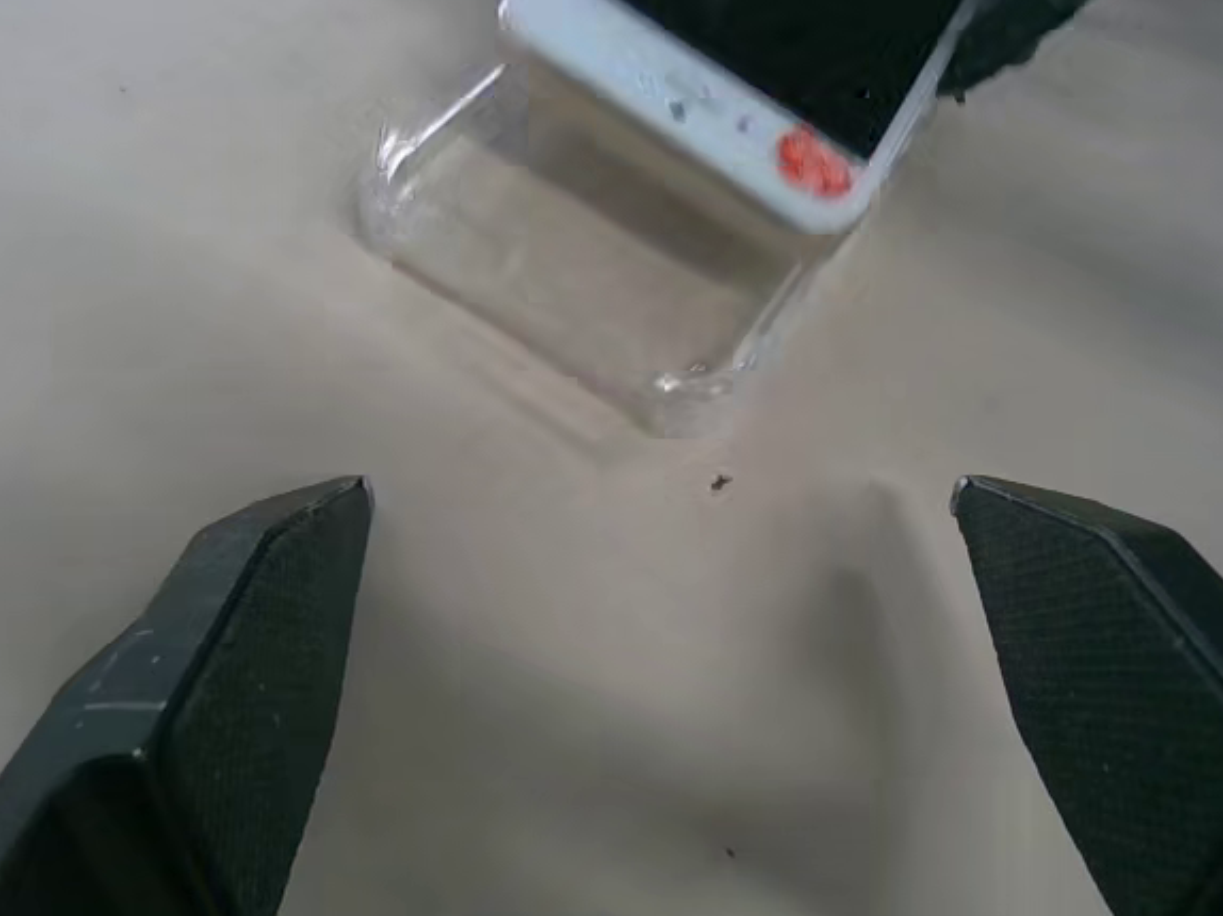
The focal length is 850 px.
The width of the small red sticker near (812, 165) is one centimetre.
